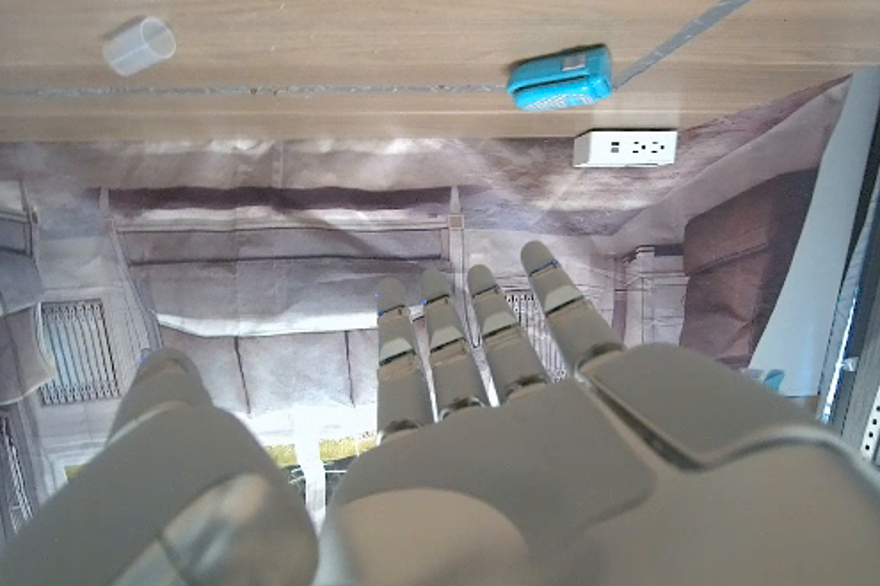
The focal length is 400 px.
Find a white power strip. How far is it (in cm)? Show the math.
Pixel: (608, 148)
Endpoints: (575, 149), (676, 149)
Apparent size = 676 - 575 = 101 px
Real size: about 15.3 cm
Distance from the camera = focal length * real size / apparent size = 400 * 15.3 / 101 = 60.6 cm
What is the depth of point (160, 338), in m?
0.716
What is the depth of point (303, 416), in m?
0.750
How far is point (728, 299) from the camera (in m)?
0.715
